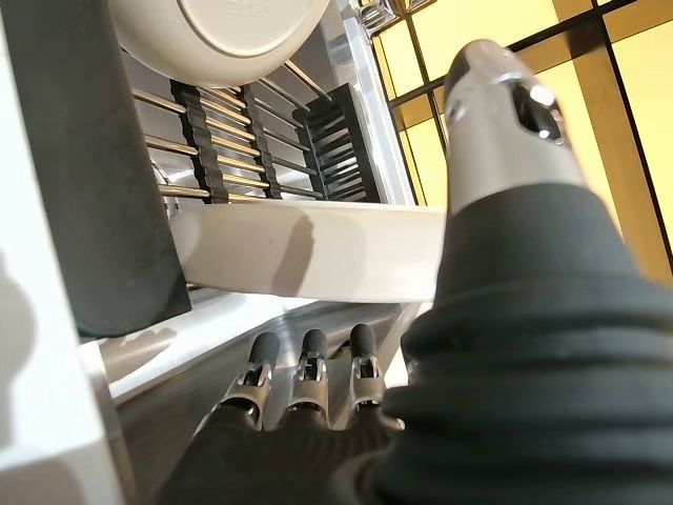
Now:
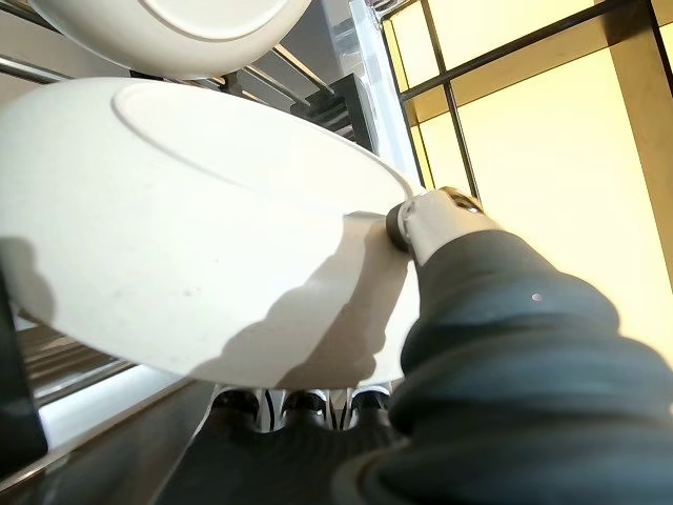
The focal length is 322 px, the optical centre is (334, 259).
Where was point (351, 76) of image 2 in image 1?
[346, 85]
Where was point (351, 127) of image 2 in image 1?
[347, 130]
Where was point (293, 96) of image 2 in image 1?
[296, 102]
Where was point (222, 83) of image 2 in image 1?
[238, 91]
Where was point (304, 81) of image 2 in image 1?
[306, 89]
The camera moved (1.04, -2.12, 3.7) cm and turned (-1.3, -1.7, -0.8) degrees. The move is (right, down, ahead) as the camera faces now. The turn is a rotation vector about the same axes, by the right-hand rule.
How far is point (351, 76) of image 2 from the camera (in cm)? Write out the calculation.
Same point in image 1: (346, 85)
Lens distortion: small
With the camera's turn undone = (346, 85) rotated by (1.3, 1.7, 0.8) degrees = (358, 75)
Parallax in x = 358 - 351 = 7 px, too small to triangulate
Estimated depth ≈ 33.5 cm
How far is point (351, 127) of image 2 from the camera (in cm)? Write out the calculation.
Same point in image 1: (347, 130)
Lens distortion: small
With the camera's turn undone = (347, 130) rotated by (1.3, 1.7, 0.8) degrees = (359, 121)
Parallax in x = 359 - 351 = 8 px, too small to triangulate
Estimated depth ≈ 33.1 cm
